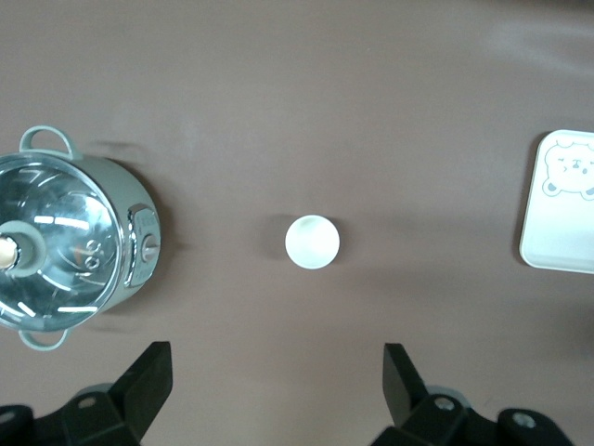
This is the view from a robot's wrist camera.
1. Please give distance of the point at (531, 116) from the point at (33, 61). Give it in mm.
Approximately 800 millimetres.
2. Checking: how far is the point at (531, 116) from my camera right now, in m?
Approximately 0.566 metres.
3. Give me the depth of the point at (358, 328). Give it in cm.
Approximately 61.3 centimetres.
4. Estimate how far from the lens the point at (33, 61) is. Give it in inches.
Approximately 22.6 inches.
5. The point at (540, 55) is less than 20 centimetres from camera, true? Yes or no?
No.
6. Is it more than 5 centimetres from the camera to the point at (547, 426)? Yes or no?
Yes.
